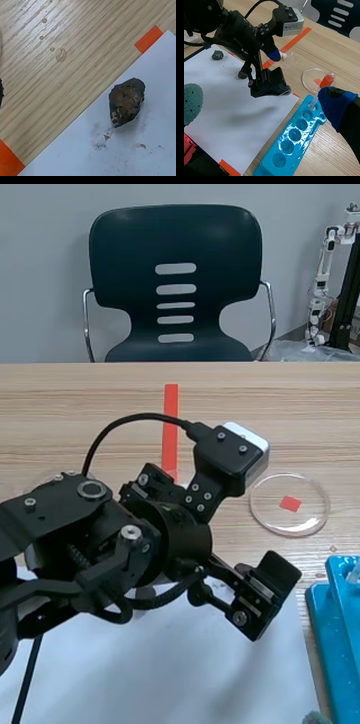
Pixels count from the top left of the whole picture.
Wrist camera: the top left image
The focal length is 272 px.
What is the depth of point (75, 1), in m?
0.170
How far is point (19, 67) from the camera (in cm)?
16.4
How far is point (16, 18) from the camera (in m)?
0.168
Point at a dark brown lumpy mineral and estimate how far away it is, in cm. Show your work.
Position in the image: (126, 101)
Edge pixels: (109, 109), (144, 94)
Apparent size = √((144 - 109)² + (109 - 94)²) = 38 px
Real size ≈ 2.0 cm
Depth = focal length × real size / apparent size = 272 × 2.0 / 38 = 14.3 cm
